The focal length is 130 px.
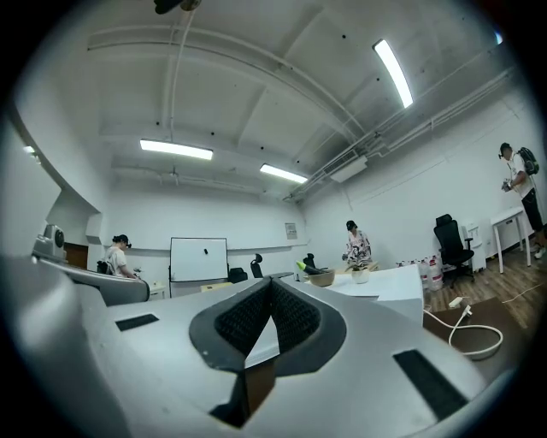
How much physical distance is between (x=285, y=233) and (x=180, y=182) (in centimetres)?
334.0

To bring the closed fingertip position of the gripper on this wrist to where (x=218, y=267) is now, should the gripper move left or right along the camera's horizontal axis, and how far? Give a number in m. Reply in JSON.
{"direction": "left", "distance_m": 1.210}

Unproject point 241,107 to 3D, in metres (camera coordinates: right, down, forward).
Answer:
(-0.557, -1.875, 1.803)

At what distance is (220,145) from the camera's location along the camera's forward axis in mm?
2283

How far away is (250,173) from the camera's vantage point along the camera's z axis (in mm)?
3330

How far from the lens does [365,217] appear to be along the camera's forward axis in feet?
9.43

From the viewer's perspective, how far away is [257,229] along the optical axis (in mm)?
3632

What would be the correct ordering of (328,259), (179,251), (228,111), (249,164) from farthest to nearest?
(328,259)
(249,164)
(179,251)
(228,111)

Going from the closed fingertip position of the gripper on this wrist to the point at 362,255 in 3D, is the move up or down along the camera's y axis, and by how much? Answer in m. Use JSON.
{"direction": "down", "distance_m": 0.711}

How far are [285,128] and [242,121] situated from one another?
2.836 ft

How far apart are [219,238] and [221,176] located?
1.55 m

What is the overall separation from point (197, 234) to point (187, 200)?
35.22 inches

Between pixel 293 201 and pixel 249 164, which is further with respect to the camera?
pixel 293 201

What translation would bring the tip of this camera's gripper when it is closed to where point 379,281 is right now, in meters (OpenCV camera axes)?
(0.338, 0.151, 0.209)

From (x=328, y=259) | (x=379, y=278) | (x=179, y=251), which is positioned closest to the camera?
(x=379, y=278)

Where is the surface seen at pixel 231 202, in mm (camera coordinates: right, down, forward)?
(-1182, -388, 3473)

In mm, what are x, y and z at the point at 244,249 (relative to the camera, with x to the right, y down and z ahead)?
(-755, 862, 3269)

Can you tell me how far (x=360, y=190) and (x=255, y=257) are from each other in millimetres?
3339

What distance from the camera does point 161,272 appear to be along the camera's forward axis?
6.848 ft

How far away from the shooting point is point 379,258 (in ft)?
8.09

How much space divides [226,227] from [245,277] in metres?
1.33

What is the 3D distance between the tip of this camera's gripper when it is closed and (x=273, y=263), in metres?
3.71

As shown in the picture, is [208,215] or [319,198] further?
[319,198]

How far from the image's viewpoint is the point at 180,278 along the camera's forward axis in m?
2.12

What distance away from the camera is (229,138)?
2.33 m

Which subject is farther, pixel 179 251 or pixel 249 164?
pixel 249 164

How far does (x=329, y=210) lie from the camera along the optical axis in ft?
12.54
